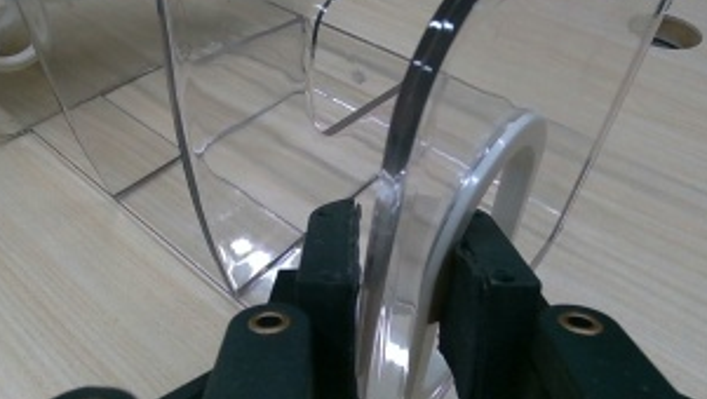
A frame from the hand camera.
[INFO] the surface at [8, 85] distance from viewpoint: 29 cm
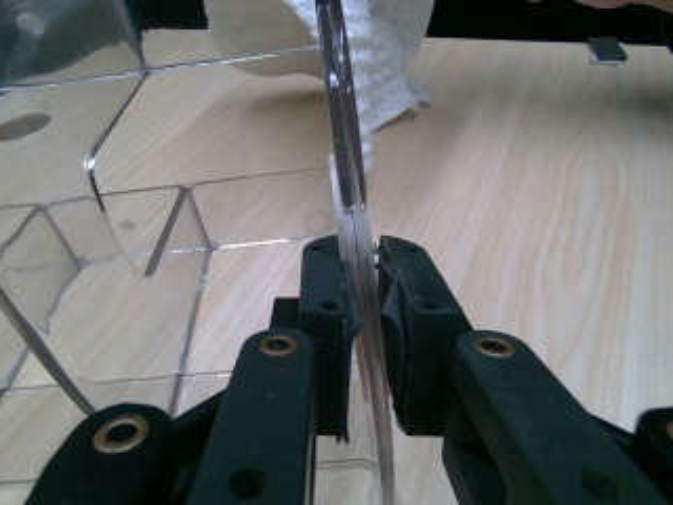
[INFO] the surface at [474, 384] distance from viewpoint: 7 cm
